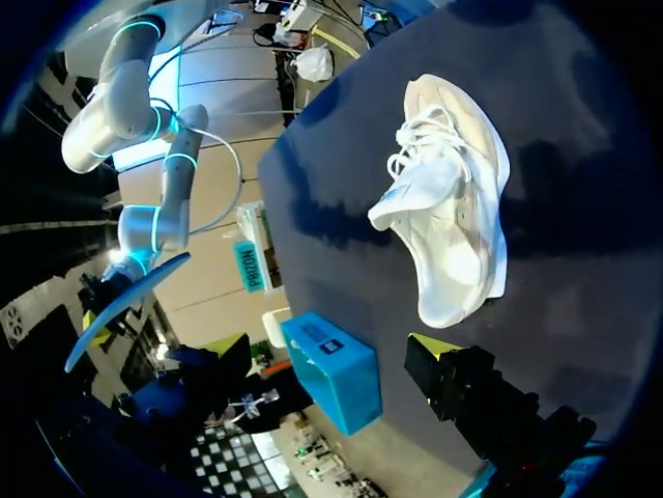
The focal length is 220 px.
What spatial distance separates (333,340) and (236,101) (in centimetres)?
233.4

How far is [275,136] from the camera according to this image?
1970mm

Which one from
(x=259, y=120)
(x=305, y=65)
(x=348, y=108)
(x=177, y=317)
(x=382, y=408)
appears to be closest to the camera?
(x=348, y=108)

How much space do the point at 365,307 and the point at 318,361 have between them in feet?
0.614

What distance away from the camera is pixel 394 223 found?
202mm

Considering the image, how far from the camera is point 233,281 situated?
89.12 inches

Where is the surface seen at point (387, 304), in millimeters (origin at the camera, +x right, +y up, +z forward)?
(119, -103, 429)

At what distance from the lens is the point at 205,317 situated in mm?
2169

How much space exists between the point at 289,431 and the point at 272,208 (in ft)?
29.577

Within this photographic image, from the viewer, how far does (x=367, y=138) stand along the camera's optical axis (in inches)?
13.66

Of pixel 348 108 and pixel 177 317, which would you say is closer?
pixel 348 108

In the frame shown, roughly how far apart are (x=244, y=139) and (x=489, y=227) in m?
2.222

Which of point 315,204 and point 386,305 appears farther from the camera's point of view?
point 315,204

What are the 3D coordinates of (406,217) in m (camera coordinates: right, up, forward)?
(0.078, 0.037, 0.211)

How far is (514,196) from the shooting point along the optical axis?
0.176 meters

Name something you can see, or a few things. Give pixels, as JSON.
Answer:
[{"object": "sneaker", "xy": [450, 223]}]

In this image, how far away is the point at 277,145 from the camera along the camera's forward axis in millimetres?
688

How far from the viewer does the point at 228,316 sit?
232.9 cm
